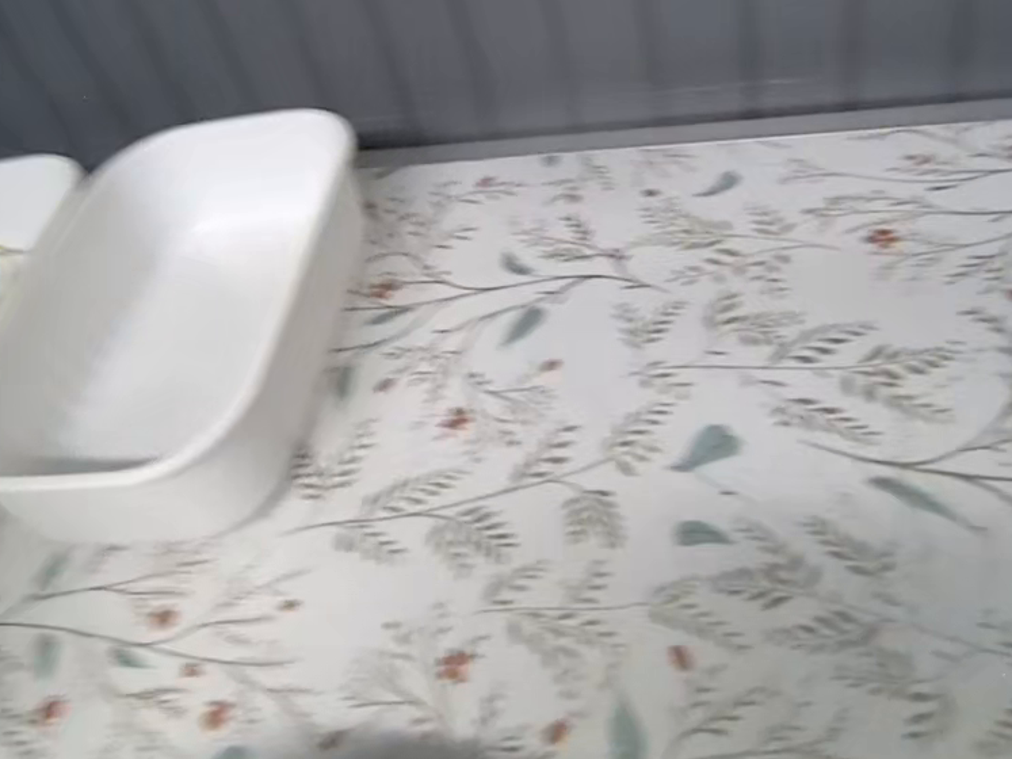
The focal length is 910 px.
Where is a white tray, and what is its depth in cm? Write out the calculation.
Pixel: (126, 412)
Edges: (65, 539), (284, 112)
Size in pixels = √((284 - 65)² + (539 - 112)²) = 480 px
Actual size ≈ 24.8 cm
Depth = focal length · actual size / size in pixels = 910 · 24.8 / 480 = 47.0 cm
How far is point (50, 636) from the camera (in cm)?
40.0
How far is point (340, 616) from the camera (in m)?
0.373
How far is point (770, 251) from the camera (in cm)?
45.7
